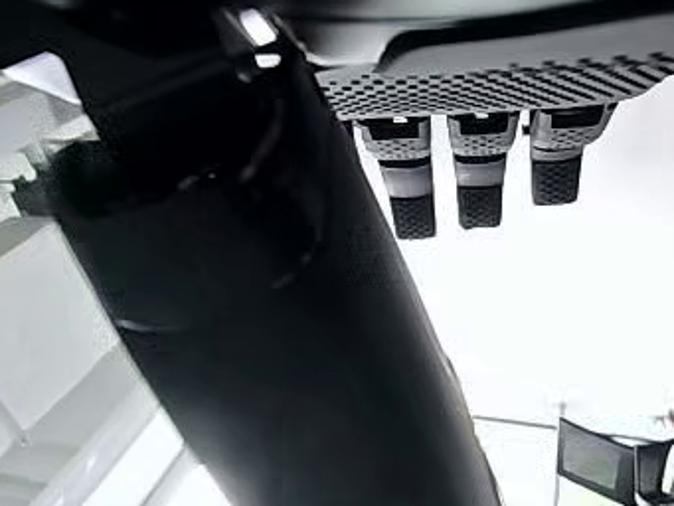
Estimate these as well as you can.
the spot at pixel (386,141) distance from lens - 160 mm
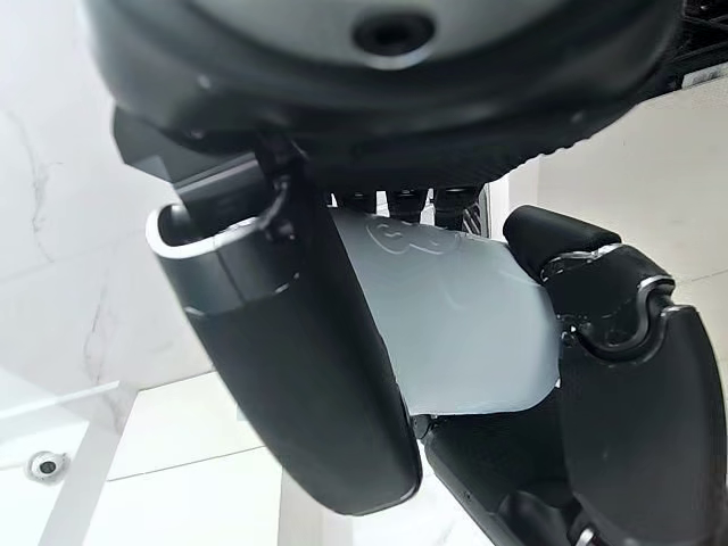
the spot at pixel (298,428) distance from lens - 79 mm
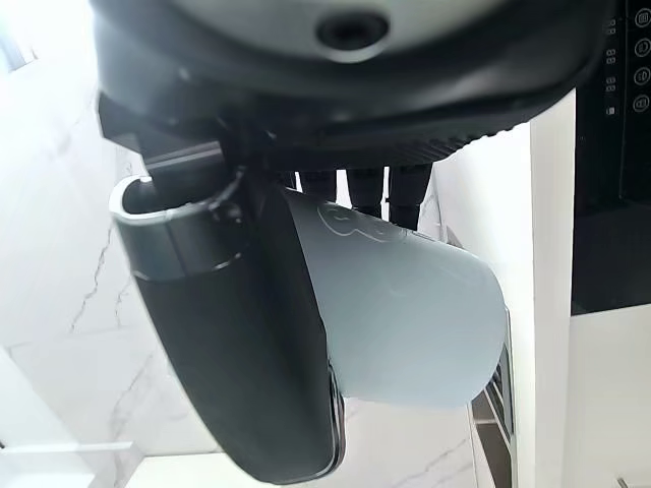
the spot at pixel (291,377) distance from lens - 84 mm
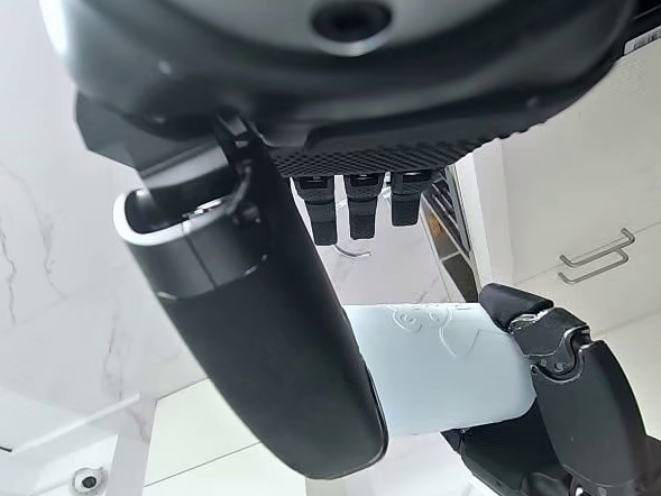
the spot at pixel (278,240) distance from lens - 69 mm
